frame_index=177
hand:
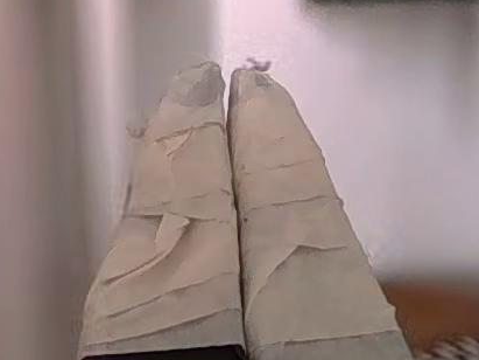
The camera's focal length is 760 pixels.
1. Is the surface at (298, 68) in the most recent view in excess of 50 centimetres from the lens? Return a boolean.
true
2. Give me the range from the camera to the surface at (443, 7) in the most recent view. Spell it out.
eighty-one centimetres
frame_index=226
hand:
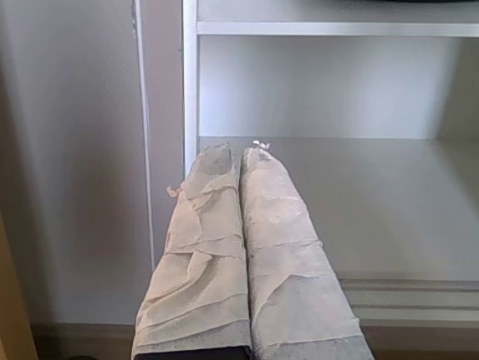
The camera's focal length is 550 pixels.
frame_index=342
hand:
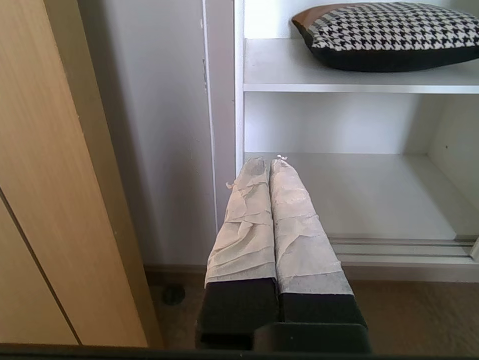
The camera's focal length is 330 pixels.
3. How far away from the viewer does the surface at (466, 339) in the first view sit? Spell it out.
seventy-five centimetres
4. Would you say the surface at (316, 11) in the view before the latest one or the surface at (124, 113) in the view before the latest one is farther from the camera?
the surface at (316, 11) in the view before the latest one
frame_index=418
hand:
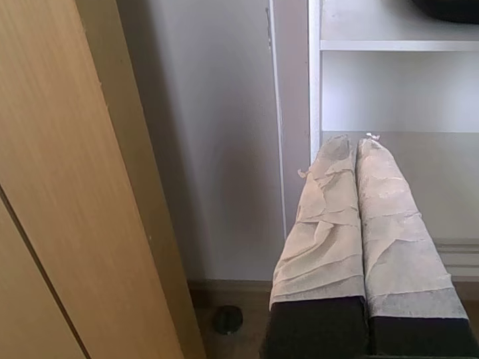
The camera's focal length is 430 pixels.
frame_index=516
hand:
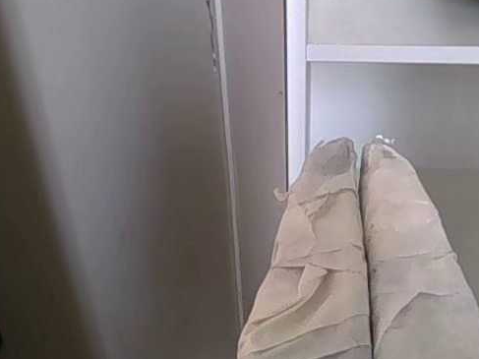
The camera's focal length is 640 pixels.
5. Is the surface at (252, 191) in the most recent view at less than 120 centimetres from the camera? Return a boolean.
true
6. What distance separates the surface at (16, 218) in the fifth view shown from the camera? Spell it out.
fifty-eight centimetres
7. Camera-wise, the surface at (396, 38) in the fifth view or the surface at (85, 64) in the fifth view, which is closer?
the surface at (85, 64) in the fifth view
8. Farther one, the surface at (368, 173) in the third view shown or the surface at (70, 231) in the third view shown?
the surface at (368, 173) in the third view shown
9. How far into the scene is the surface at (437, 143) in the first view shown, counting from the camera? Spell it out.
eighty-six centimetres
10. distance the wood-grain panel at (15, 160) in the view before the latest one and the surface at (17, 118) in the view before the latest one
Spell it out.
four centimetres
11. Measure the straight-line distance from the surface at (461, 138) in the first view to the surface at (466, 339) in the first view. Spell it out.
twenty-two centimetres
